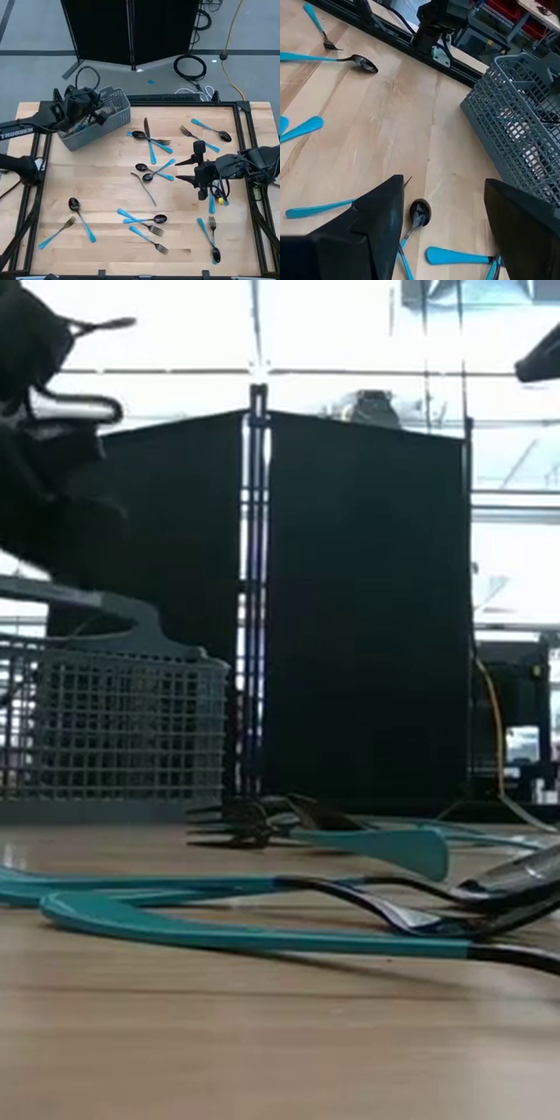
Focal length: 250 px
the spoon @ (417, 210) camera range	0.354 meters
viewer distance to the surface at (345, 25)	0.576 meters
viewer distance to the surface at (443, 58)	0.653 meters
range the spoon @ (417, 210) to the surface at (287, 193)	0.168 meters
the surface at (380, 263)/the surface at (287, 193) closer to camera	The surface at (380, 263)
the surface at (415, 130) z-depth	0.469 meters
